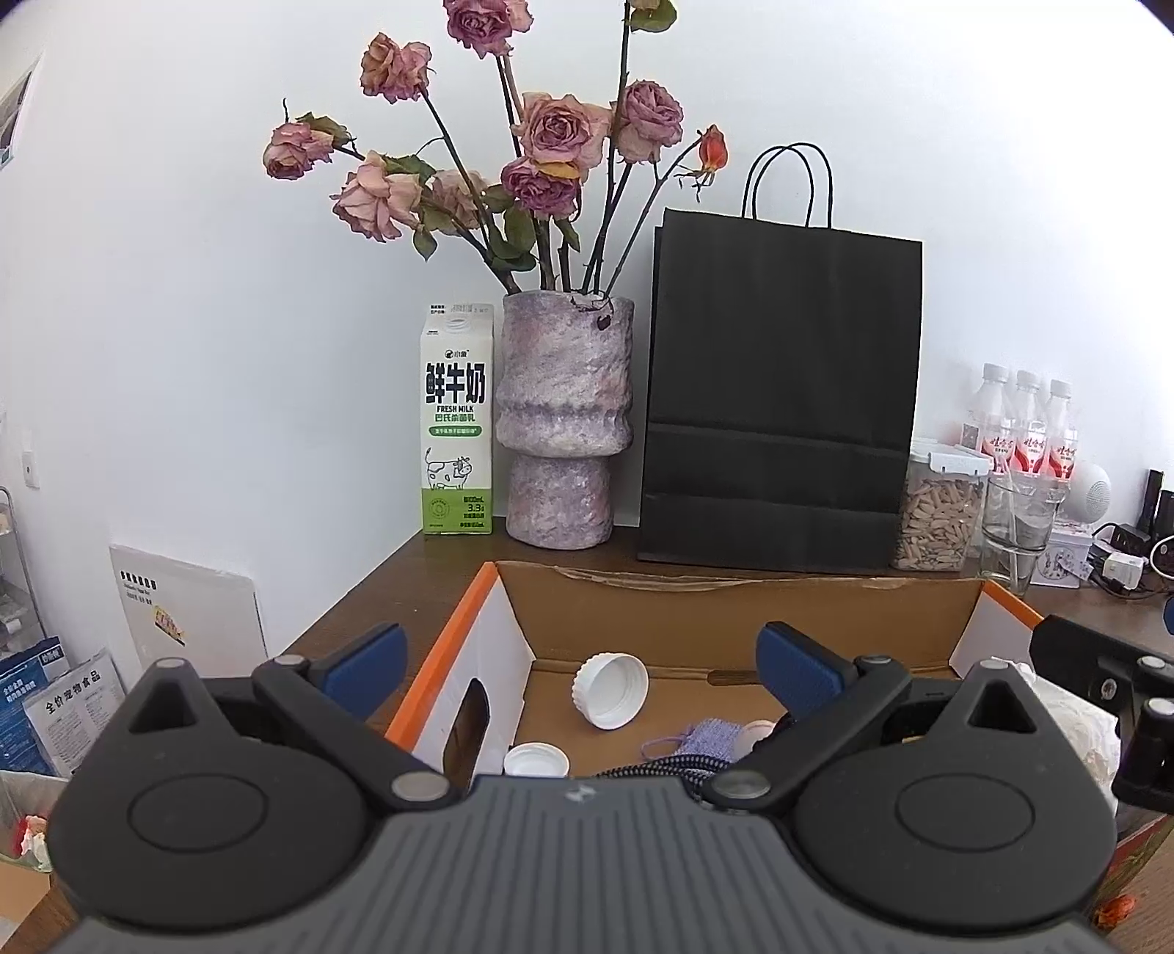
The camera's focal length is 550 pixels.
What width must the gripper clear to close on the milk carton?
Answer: approx. 6.9 cm
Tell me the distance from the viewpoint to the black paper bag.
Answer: approx. 45.8 cm
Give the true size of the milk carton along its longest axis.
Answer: approx. 23.4 cm
